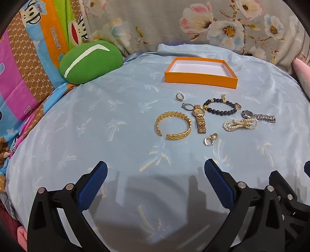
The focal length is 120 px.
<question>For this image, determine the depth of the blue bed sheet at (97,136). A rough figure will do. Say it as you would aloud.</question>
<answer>twenty centimetres</answer>
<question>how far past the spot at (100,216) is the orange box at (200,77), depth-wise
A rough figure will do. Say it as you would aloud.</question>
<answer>seventeen centimetres</answer>
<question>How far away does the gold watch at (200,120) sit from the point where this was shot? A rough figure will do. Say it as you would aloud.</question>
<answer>nineteen centimetres</answer>
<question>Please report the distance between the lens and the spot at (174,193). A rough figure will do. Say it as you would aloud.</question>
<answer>twelve centimetres</answer>
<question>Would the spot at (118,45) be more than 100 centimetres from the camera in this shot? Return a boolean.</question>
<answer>false</answer>
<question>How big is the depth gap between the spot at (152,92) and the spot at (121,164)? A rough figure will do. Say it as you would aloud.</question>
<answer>thirteen centimetres</answer>
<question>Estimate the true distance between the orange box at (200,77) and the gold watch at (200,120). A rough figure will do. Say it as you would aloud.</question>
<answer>fifteen centimetres</answer>
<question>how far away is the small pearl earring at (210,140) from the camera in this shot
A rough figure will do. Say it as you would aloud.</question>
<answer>sixteen centimetres</answer>
